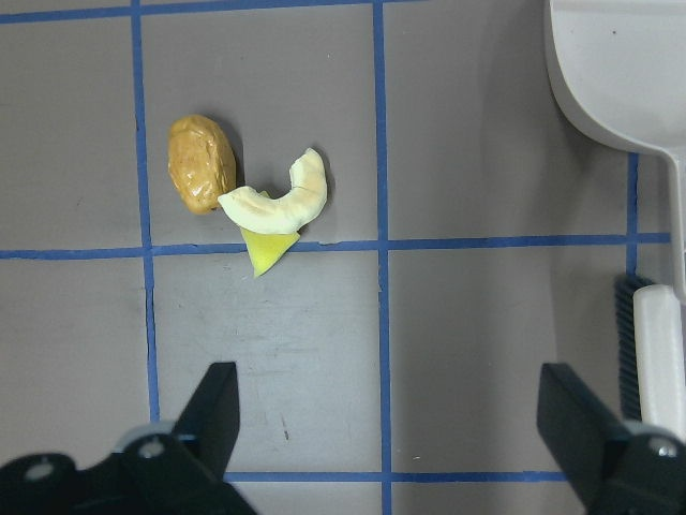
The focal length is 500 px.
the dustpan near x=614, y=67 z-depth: 0.47 m
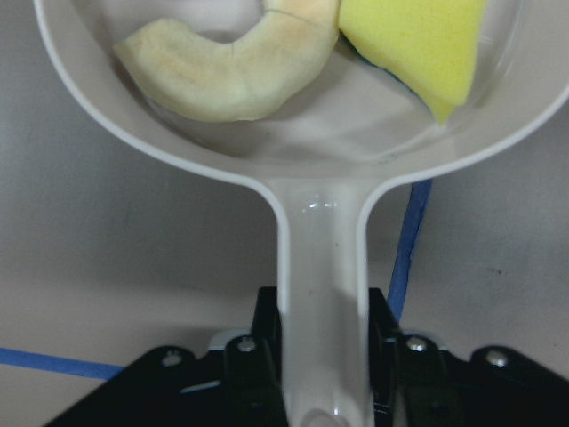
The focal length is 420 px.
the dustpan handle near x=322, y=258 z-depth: 0.14 m
